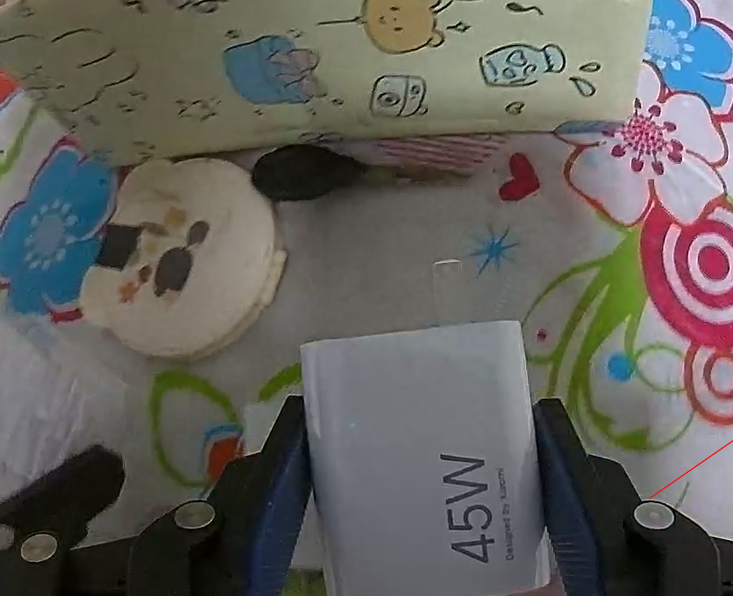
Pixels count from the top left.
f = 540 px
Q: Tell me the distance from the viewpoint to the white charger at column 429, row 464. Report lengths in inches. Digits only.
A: 3.9
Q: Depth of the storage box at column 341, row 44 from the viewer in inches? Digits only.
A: 5.1
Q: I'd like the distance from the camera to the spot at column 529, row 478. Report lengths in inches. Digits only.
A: 3.8
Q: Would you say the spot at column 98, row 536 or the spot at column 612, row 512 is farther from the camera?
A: spot at column 98, row 536
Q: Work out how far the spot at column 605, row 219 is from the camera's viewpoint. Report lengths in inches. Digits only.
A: 6.4
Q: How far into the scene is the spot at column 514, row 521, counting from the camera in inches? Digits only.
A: 3.7
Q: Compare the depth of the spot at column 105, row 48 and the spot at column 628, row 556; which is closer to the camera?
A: spot at column 628, row 556
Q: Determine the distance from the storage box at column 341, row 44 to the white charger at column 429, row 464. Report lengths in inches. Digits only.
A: 4.1
